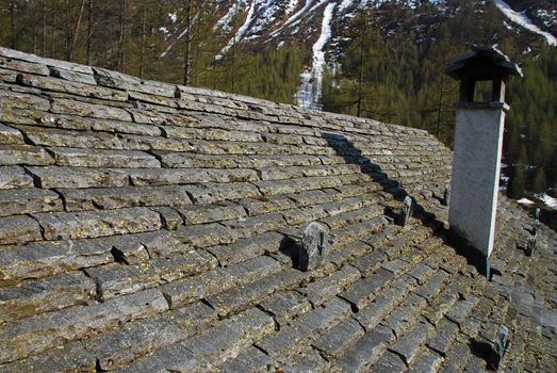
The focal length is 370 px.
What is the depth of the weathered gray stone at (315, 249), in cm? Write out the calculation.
Edges: (314, 221), (308, 271)
Real span ≈ 40.6 cm
Apparent span = √((314 − 308)² + (271 − 221)²) = 50 px
Depth = focal length × real span ÷ apparent span = 370 × 40.6 ÷ 50 = 300.4 cm
